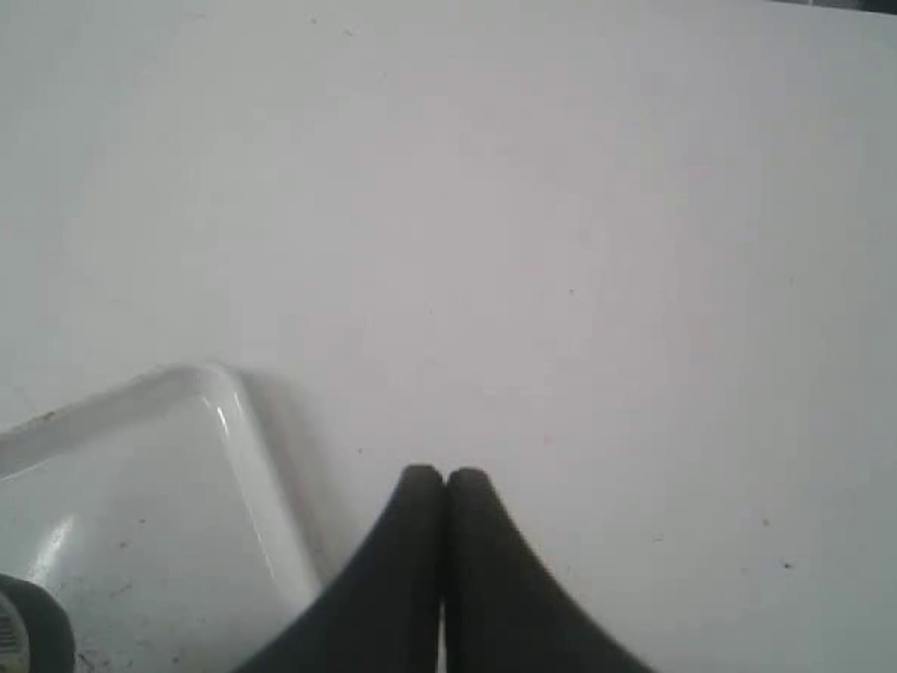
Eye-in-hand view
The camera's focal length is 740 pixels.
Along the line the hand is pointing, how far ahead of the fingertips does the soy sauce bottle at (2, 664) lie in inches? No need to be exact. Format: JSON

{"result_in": 3}

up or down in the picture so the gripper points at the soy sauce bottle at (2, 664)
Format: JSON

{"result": "down"}

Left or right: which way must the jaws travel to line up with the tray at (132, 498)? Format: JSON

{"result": "left"}

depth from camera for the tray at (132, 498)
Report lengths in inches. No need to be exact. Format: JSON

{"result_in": 13}

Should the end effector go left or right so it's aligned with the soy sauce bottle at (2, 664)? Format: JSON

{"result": "left"}

